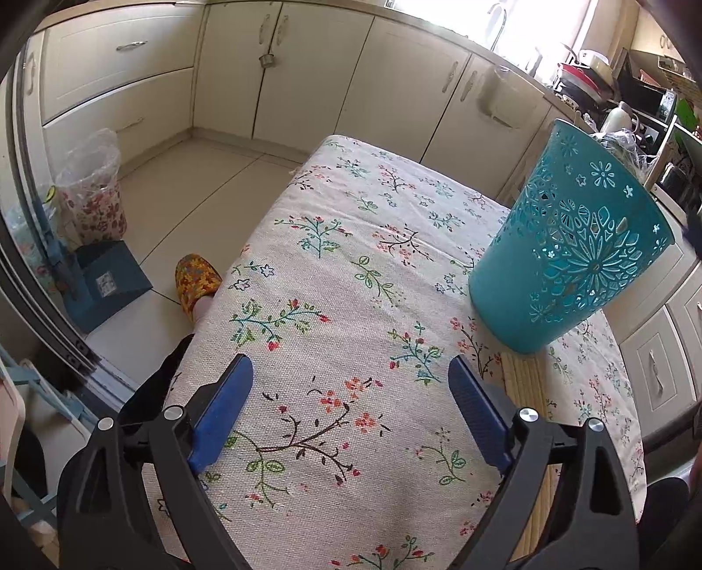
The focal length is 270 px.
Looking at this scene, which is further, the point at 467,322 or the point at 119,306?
the point at 119,306

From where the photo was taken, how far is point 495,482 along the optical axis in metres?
0.110

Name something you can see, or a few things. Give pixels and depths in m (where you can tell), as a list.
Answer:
- counter (446, 35)
- teal holder (570, 246): 0.122 m

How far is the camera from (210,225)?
2.458 ft

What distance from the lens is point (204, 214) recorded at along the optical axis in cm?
77.2

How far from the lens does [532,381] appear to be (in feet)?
0.557

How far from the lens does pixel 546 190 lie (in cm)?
13.2

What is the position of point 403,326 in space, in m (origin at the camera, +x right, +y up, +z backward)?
(0.034, -0.026, -0.168)

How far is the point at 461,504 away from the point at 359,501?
0.193 feet

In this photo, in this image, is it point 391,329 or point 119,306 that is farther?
point 119,306

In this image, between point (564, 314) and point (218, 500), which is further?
point (564, 314)

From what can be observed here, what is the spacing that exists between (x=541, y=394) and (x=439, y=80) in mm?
1012

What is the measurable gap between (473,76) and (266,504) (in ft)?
3.725

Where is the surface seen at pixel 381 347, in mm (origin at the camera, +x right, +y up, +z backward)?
(18, -36, -153)

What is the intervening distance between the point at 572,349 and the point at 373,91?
1.004 meters

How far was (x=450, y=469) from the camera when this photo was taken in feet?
0.370

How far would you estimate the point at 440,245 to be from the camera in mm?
243

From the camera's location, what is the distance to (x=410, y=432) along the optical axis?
123 mm
